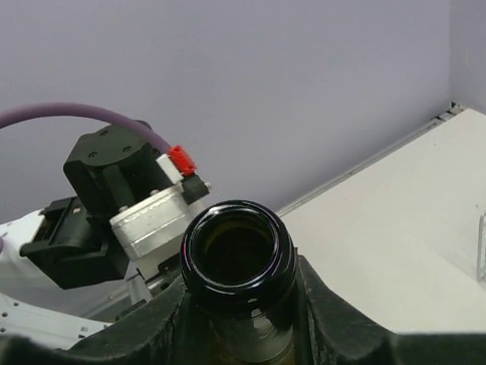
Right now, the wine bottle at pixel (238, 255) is 2.2 centimetres from the gripper tips.
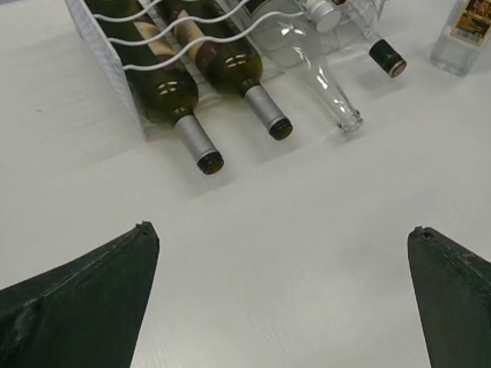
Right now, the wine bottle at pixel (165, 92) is 41.2 centimetres from the gripper tips.
